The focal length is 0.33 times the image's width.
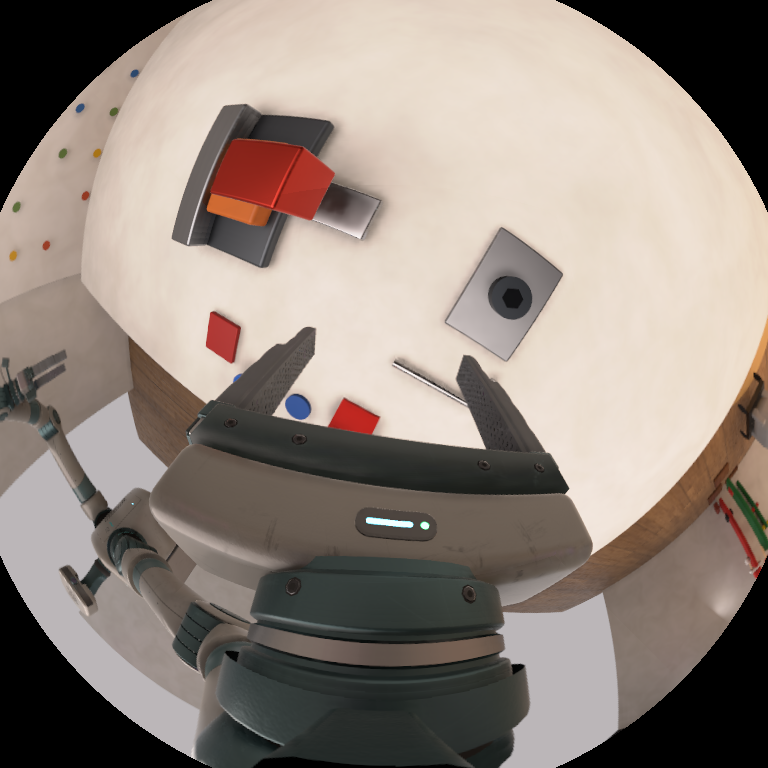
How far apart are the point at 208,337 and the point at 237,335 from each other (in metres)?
0.10

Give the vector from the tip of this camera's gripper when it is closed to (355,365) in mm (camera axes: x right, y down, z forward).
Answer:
(-60, -11, 287)

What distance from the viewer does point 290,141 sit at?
28.9cm

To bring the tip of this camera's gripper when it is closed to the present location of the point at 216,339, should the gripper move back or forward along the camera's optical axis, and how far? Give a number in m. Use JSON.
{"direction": "forward", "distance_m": 0.309}

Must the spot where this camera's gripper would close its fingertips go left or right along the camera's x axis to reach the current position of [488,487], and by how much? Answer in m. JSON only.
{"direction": "right", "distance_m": 0.027}

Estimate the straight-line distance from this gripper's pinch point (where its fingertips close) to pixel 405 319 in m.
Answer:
0.25

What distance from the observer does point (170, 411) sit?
196.5 cm

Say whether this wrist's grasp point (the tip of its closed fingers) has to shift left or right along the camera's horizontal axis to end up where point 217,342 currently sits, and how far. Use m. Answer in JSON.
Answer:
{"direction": "left", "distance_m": 0.408}

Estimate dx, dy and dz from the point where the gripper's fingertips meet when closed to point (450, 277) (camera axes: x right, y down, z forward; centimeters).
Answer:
(10.8, -15.4, 18.4)

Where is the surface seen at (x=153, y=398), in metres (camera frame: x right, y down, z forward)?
(-2.537, 0.160, 1.972)

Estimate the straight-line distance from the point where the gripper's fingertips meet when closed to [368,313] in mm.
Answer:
261

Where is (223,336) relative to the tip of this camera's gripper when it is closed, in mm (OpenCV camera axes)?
(-382, -87, 301)

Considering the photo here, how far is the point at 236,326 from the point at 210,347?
0.12 meters

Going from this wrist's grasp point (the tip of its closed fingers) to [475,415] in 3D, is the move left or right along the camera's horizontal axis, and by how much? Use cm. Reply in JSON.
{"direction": "right", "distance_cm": 5.7}

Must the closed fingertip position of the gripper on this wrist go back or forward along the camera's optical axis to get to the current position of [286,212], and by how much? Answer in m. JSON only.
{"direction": "forward", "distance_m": 0.024}

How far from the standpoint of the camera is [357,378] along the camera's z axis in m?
0.51

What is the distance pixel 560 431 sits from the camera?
468 millimetres

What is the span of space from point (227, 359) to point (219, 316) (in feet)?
0.35

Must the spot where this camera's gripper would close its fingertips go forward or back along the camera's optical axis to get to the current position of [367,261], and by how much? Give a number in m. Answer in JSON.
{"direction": "forward", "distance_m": 0.197}

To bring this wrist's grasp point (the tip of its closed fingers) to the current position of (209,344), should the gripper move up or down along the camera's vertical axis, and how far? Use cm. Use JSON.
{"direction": "up", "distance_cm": 7.4}
